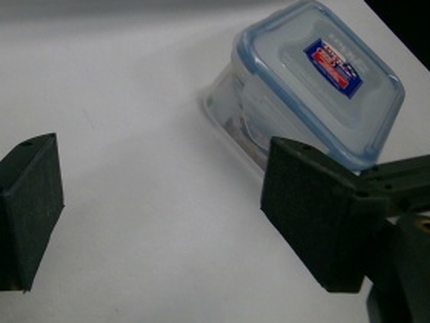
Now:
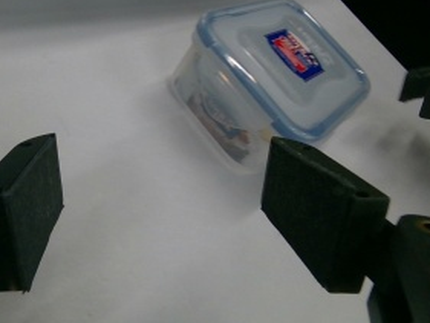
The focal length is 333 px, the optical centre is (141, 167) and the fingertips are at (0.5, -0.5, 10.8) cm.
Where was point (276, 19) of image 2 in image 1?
[309, 27]
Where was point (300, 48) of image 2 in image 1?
[337, 59]
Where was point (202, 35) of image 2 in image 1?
[245, 58]
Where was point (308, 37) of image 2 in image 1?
[340, 44]
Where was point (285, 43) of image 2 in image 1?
[323, 56]
